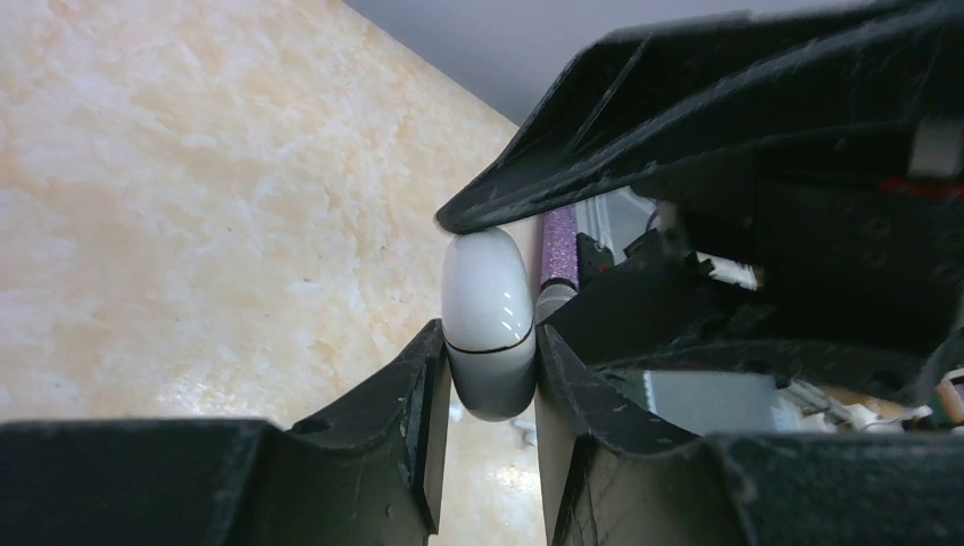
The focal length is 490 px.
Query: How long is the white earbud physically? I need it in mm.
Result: 48
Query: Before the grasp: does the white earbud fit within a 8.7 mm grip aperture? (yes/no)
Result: No.
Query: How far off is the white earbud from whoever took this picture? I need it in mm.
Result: 113
